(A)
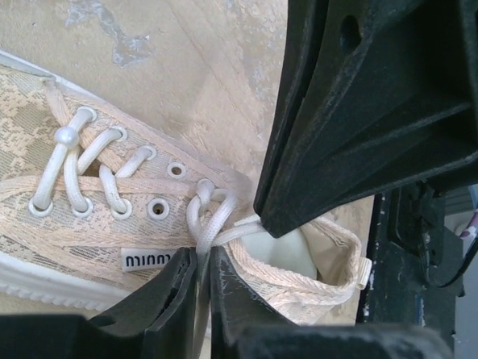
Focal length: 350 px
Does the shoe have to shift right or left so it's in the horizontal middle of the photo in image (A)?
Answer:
right
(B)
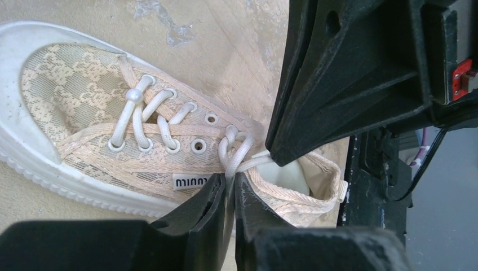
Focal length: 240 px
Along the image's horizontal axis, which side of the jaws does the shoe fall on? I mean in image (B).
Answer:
left
